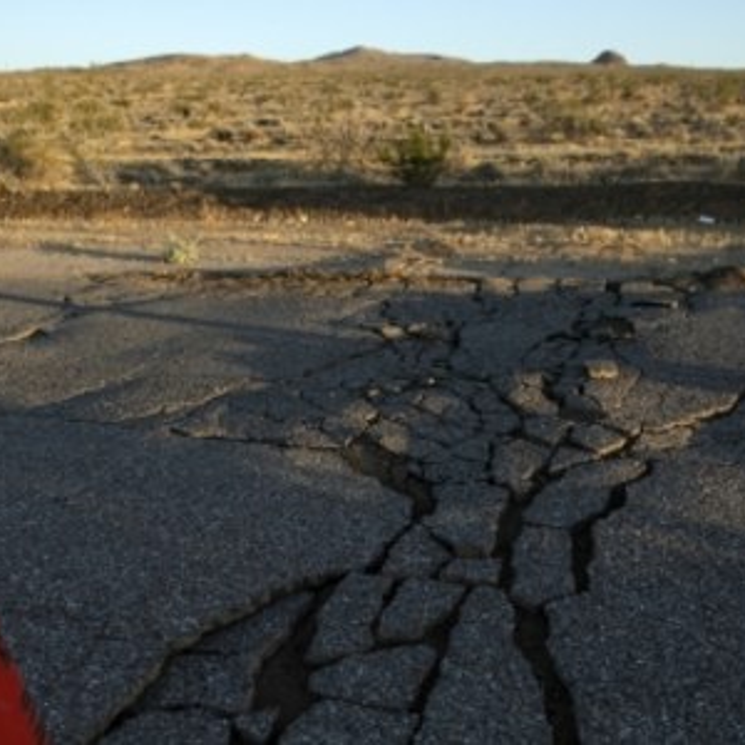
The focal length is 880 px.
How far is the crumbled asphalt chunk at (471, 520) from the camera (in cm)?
324.8
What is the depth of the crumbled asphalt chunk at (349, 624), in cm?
268.4
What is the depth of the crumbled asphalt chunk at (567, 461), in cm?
371.1
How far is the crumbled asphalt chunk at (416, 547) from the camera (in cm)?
299.3
